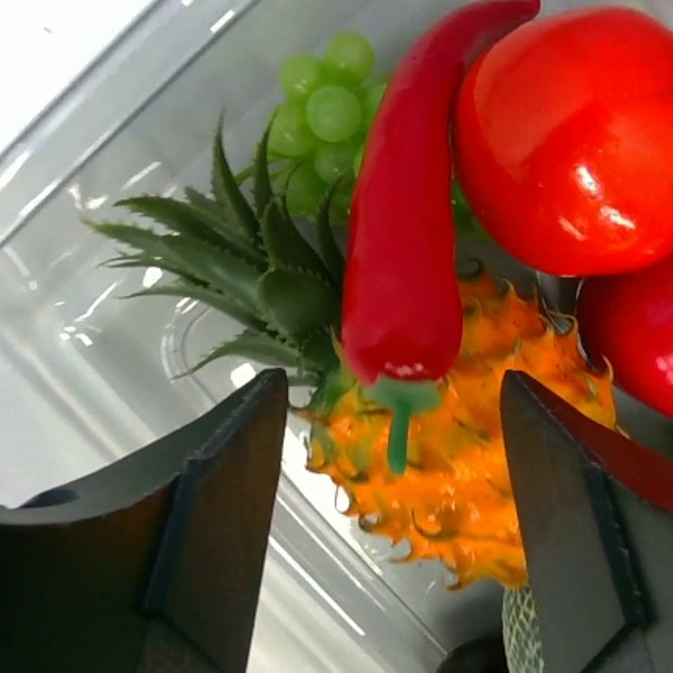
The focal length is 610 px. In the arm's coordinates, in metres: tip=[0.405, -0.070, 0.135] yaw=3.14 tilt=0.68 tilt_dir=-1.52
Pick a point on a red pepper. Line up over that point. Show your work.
Red pepper: at (401, 323)
Spot straight below the gripper: (392, 380)
Offset right in the picture ~ 0.002 m
Offset up in the picture ~ 0.014 m
Picture right, in the arm's axes = (cos(yaw), sin(yaw)) = (cos(3.14), sin(3.14)) = (-1.000, 0.002)
Picture up, in the arm's axes = (-sin(yaw), cos(yaw)) = (-0.002, -1.000)
Move = offset right * picture right + offset up * picture up = 0.002 * (-1.000, 0.002) + 0.014 * (-0.002, -1.000) = (-0.002, -0.014) m
Goal = tip + move = (0.405, -0.070) + (-0.002, -0.014) = (0.403, -0.084) m
Distance to move = sqrt((-0.002)**2 + (-0.014)**2) = 0.014 m
Lined up to begin with (within 0.02 m)? 0.014 < 0.02, so yes
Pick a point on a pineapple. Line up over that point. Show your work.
Pineapple: at (239, 256)
Spot straight below the gripper: (392, 380)
Offset right in the picture ~ -0.053 m
Offset up in the picture ~ 0.026 m
Picture right, in the arm's axes = (cos(yaw), sin(yaw)) = (cos(3.14), sin(3.14)) = (-1.000, 0.002)
Picture up, in the arm's axes = (-sin(yaw), cos(yaw)) = (-0.002, -1.000)
Move = offset right * picture right + offset up * picture up = -0.053 * (-1.000, 0.002) + 0.026 * (-0.002, -1.000) = (0.053, -0.026) m
Goal = tip + move = (0.405, -0.070) + (0.053, -0.026) = (0.458, -0.096) m
Distance to move = sqrt(0.053**2 + (-0.026)**2) = 0.059 m
Lined up to begin with (within 0.02 m)? 0.059 >= 0.02, so no
